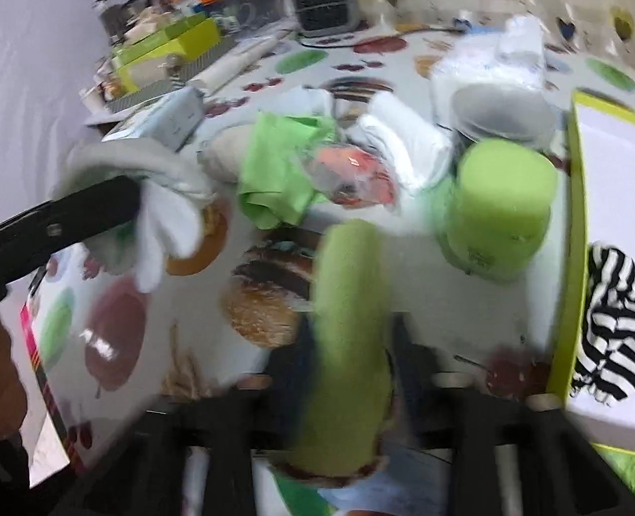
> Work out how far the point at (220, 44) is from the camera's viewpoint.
585 millimetres.
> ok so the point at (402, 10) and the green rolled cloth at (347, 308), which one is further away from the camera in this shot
The point at (402, 10).
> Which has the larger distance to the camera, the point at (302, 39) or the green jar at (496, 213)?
The point at (302, 39).
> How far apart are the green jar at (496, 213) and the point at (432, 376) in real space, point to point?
78 millimetres.
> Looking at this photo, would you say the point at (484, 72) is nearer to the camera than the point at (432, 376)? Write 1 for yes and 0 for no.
0
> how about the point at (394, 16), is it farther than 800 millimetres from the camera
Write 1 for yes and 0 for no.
0
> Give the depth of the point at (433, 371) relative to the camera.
81 millimetres.
